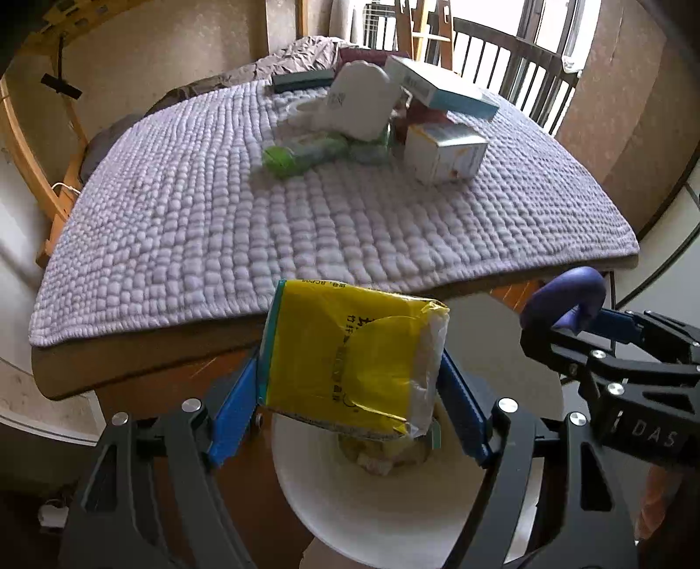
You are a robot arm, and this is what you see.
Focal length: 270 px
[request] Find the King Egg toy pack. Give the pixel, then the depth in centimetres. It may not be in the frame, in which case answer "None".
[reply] None
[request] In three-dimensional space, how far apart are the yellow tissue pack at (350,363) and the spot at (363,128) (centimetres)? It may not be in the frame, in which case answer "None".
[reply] 18.3
